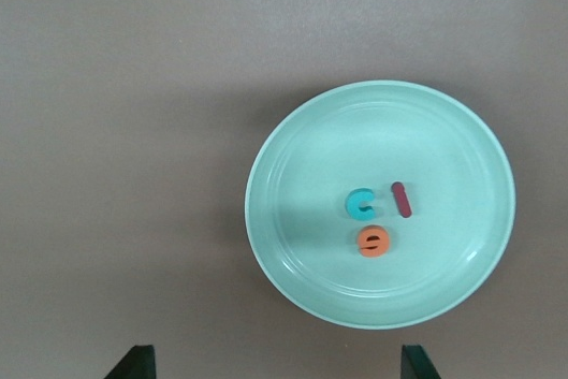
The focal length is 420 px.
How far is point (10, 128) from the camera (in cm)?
32.4
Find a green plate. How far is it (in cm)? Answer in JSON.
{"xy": [442, 139], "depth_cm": 30.3}
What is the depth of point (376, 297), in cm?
34.3
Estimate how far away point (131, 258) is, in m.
0.355
